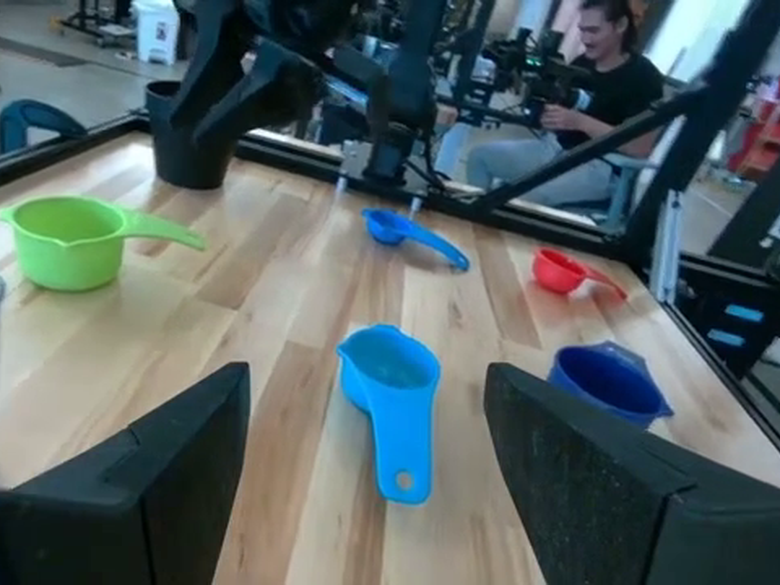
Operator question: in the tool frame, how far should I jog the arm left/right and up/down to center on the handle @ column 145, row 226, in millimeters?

left: 151 mm / down: 32 mm

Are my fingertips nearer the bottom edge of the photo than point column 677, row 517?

no

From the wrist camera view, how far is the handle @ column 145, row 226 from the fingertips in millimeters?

341 mm

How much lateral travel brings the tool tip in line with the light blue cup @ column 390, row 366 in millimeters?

right: 34 mm

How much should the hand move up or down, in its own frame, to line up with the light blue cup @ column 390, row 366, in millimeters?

down: 117 mm

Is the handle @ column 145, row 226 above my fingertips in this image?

yes

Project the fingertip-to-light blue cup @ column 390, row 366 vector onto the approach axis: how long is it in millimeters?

235 mm

